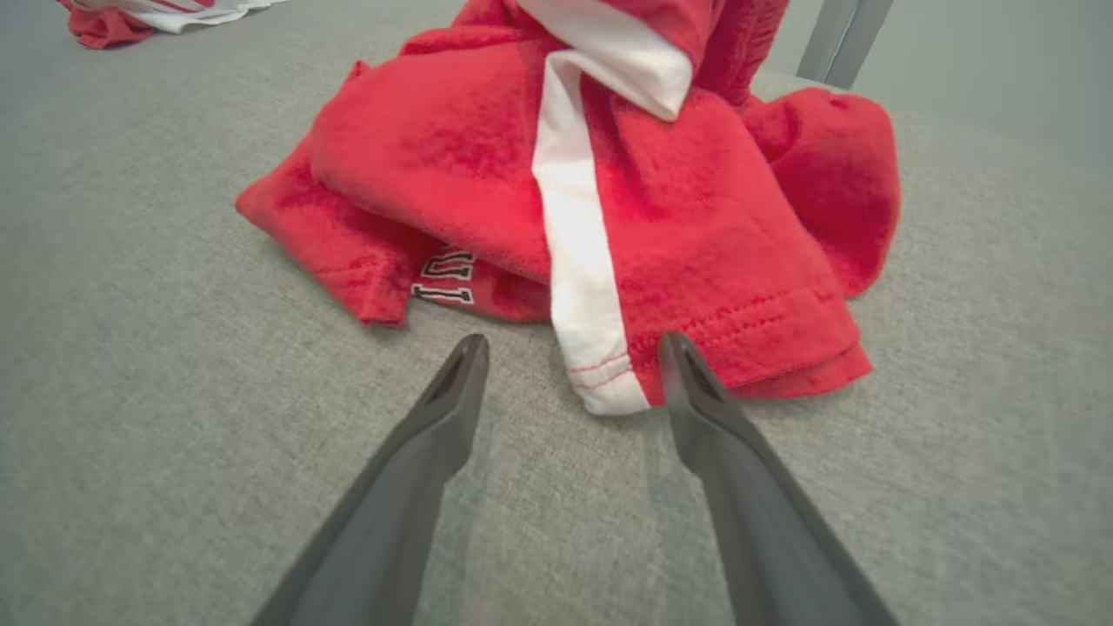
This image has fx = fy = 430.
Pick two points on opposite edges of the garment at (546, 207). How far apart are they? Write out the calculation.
Physical size ≈ 21.1 cm
Edge pixels: (236, 207), (899, 207)
Apparent size = 899 - 236 = 663 px
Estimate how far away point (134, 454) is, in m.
0.118
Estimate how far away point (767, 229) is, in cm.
10.6
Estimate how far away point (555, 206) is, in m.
0.118
